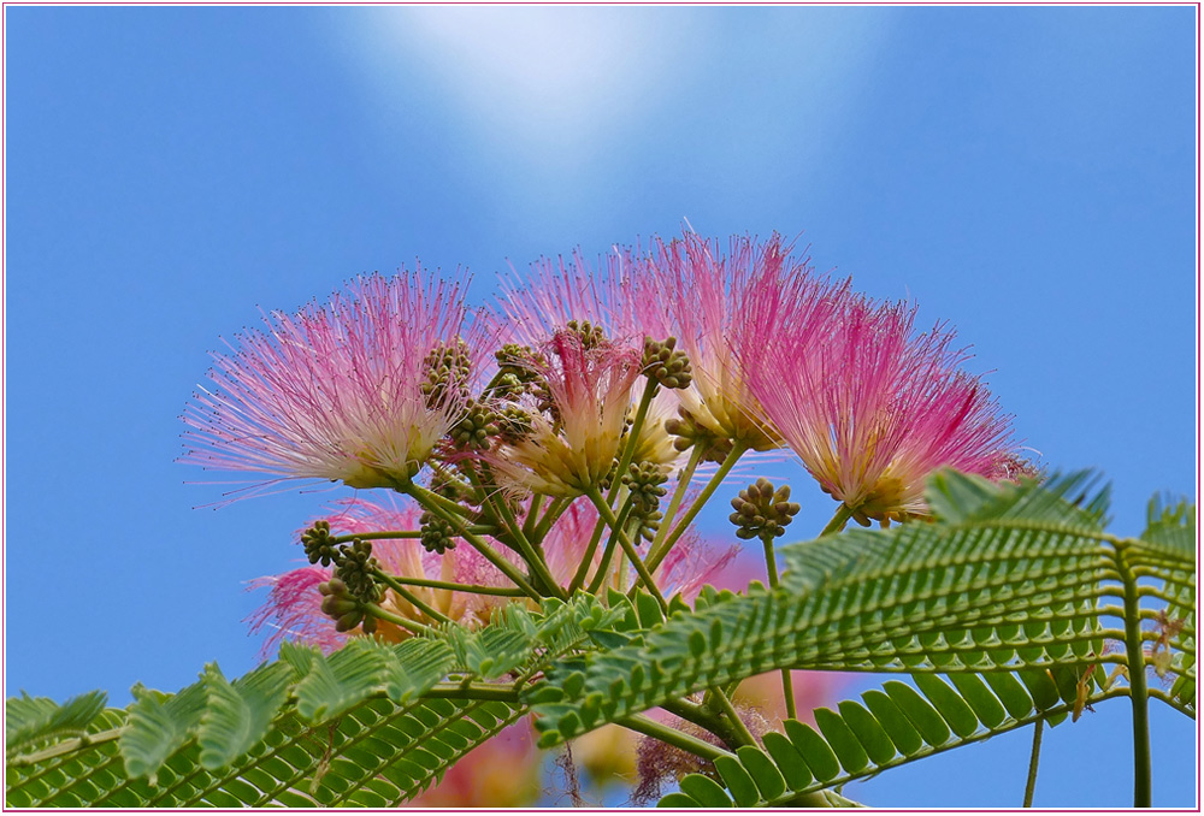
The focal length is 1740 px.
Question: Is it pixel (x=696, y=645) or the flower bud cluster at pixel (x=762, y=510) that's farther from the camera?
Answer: flower bud cluster at pixel (x=762, y=510)

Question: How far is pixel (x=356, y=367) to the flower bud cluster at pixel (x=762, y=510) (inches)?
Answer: 3.1

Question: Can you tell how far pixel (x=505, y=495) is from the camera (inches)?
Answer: 12.5

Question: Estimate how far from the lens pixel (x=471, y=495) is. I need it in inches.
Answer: 12.5

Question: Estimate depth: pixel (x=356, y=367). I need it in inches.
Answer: 12.3

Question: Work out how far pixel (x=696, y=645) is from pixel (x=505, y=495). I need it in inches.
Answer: 4.1

